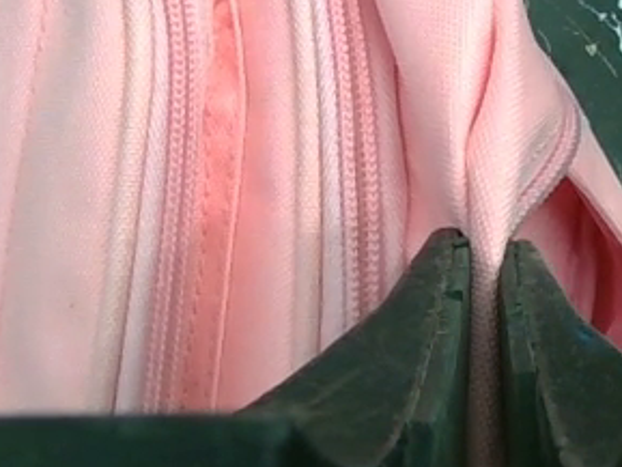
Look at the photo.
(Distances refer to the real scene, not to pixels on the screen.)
The Euclidean distance from pixel (196, 448) to pixel (468, 112) measures 4.6in.
From where the picture was taken, pixel (7, 164) is about 7.2in away.
Relative to the camera, pixel (164, 69) sits at a depth of 6.7in.
From where the picture was taken, pixel (166, 222) is about 6.6in away.
The distance separating pixel (166, 222) and pixel (164, 69) is roughly 1.1in.
Pixel (119, 162) lies at roughly 6.7in from the camera.
Seen from the camera, of pixel (196, 448) and pixel (517, 207) the further one is pixel (517, 207).
As far as I can tell, pixel (468, 112) is 5.7in from the camera.
